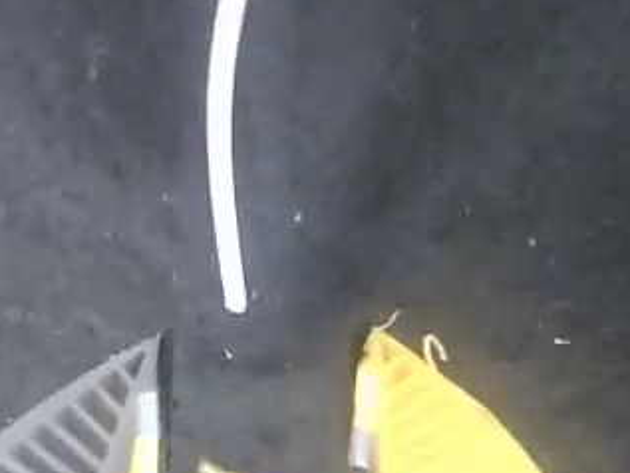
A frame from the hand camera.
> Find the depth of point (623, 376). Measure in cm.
16.7 centimeters
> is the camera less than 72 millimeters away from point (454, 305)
No
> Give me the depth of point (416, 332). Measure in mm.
159 millimeters
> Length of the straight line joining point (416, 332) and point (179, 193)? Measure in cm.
4.8 centimeters
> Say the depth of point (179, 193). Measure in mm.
142 millimeters
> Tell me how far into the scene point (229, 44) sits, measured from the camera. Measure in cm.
13.2 centimeters
